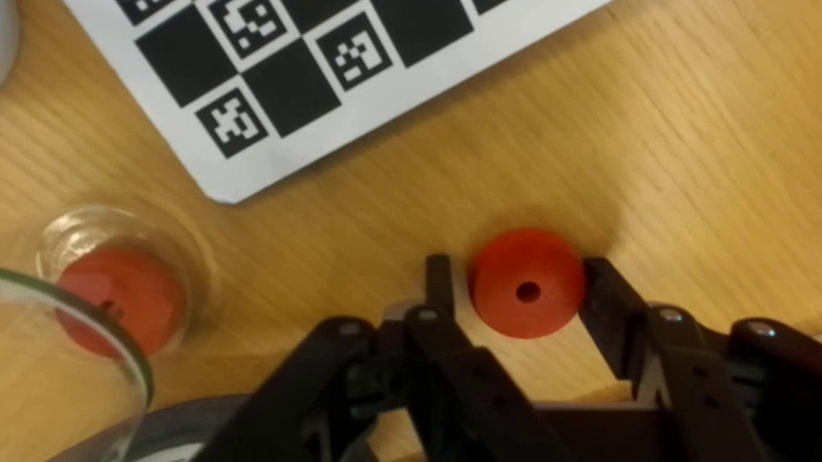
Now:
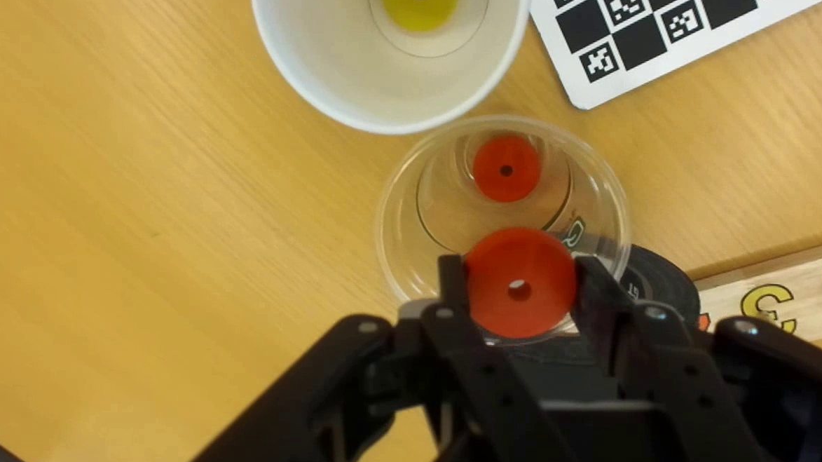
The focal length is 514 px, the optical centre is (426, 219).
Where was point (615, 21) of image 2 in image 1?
[241, 51]
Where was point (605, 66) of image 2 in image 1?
[245, 130]
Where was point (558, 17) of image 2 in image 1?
[139, 42]
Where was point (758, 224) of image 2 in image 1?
[548, 369]
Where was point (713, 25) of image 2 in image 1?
[408, 60]
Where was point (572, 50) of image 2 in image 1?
[180, 102]
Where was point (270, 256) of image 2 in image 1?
out of view
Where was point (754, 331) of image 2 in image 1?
on the gripper
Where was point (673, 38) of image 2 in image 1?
[345, 82]
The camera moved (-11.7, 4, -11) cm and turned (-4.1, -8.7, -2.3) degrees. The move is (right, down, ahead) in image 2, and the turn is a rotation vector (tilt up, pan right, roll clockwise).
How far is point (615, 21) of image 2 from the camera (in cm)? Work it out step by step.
In image 1: (241, 51)
Lens distortion: small
Without the rotation = (241, 51) rotated by (4.1, 8.7, 2.3) degrees = (329, 11)
Disparity in x = 329 - 615 = -286 px
Pixels from centre = 329 - 426 = -97 px
Depth = (focal length × move right - pixels from centre × move ahead) / disparity = (514 × (-11.7) - (-97) × (-11)) / (-286) = (-6013.8 - 1067) / (-286) = -7080.8 / (-286) = 24.8 cm
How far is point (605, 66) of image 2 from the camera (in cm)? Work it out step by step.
In image 1: (245, 130)
Lens distortion: small
Without the rotation = (245, 130) rotated by (4.1, 8.7, 2.3) degrees = (331, 90)
Disparity in x = 331 - 605 = -274 px
Pixels from centre = 331 - 426 = -95 px
Depth = (focal length × move right - pixels from centre × move ahead) / disparity = (514 × (-11.7) - (-95) × (-11)) / (-274) = (-6013.8 - 1045) / (-274) = -7058.8 / (-274) = 25.8 cm
